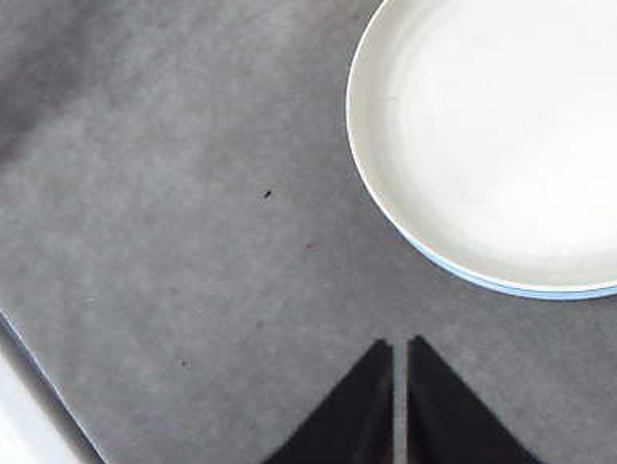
(1) How far back from the lens is the point at column 197, row 40?
Solution: 471 mm.
(2) What's the difference between how far the point at column 122, row 71 is and how far the point at column 312, row 447 is from the camera?
Solution: 398 mm.
(3) When you look at this photo, can you tell me which of the two, the point at column 521, row 114 or the point at column 555, row 397, is positioned farther away from the camera that took it?
Solution: The point at column 521, row 114.
